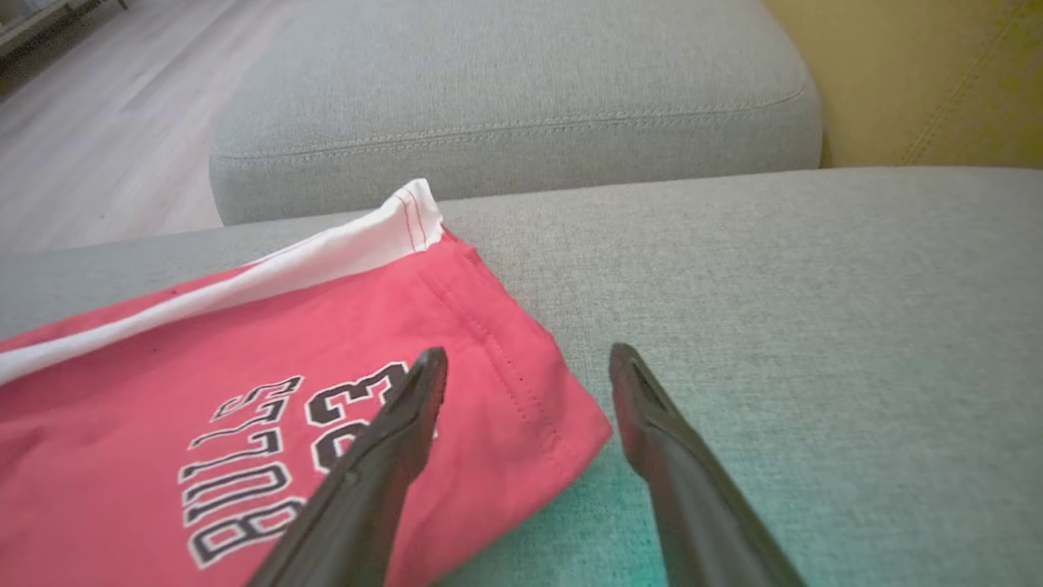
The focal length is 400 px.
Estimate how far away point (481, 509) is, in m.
0.101
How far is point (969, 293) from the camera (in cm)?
14.3
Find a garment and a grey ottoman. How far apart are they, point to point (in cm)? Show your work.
Garment: pixel (190, 398), depth: about 13.2 cm
Grey ottoman: pixel (494, 96), depth: about 31.0 cm
Gap across the image: about 22.2 cm
Depth gap = 31.0 - 13.2 = 17.8 cm
Straight-line distance = sqrt(gap across the image^2 + depth gap^2) = sqrt(22.2^2 + 17.8^2) = 28.5 cm
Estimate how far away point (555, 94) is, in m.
0.305
